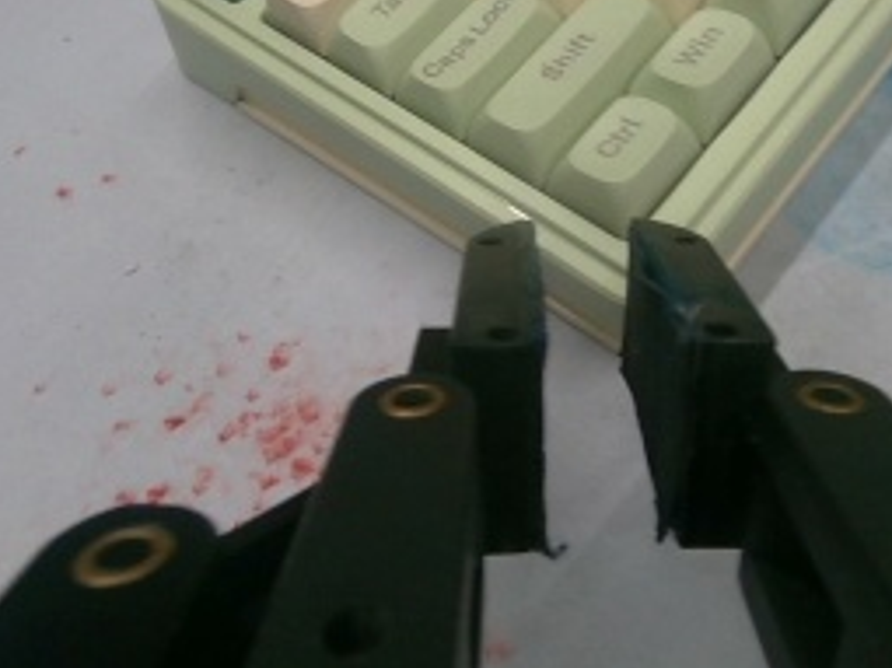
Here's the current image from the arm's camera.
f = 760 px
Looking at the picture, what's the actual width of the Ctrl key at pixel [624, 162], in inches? 0.9
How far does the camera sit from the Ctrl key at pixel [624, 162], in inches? 4.9
